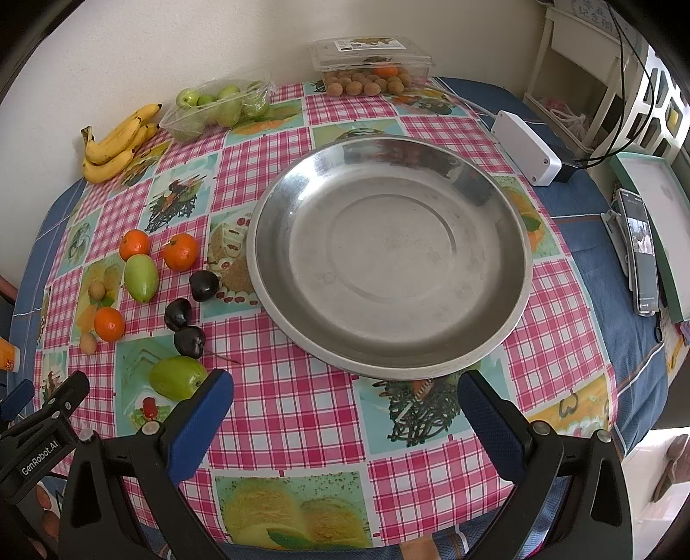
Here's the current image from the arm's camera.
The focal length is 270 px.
Where in the image do you see the metal dish, and how far from the camera (in centimetres)? -> (276, 194), 21.4 centimeters
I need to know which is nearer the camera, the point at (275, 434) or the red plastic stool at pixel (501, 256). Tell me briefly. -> I can't spot any red plastic stool.
Between the point at (422, 260) and the point at (297, 416), which is further from where the shot was taken? Tell me briefly. -> The more distant is the point at (422, 260).
